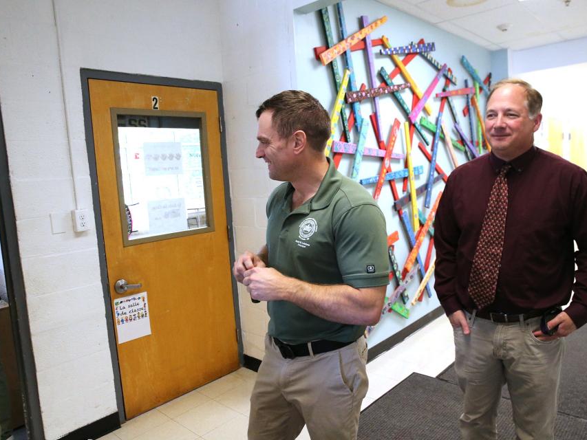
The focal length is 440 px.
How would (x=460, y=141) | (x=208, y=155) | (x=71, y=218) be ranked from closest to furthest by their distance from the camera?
1. (x=71, y=218)
2. (x=208, y=155)
3. (x=460, y=141)

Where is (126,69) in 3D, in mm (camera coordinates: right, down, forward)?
(-932, -839, 2473)

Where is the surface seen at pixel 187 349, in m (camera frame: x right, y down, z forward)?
(-0.68, 0.84, 2.85)

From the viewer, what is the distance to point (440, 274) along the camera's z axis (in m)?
1.75

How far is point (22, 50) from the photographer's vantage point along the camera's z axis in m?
2.10

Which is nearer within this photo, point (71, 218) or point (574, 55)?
point (71, 218)

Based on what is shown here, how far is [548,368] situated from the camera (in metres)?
1.50

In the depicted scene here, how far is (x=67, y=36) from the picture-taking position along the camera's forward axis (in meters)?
2.25

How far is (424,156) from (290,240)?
277cm

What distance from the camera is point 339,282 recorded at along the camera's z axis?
1.35 meters

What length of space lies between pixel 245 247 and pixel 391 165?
1315 mm

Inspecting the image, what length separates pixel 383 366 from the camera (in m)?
3.07

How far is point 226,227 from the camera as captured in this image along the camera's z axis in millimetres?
3019

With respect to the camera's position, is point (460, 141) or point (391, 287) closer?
point (391, 287)

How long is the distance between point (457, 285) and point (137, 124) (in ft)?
6.40

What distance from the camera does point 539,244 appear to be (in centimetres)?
148

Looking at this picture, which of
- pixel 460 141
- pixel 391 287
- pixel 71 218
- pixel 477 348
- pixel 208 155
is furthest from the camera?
pixel 460 141

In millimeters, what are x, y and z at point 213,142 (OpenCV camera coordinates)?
(-525, -510, 2907)

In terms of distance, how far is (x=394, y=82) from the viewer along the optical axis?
3.37 meters

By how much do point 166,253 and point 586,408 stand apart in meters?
2.54

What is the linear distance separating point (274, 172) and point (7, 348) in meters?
2.12

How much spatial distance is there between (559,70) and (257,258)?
4868 millimetres
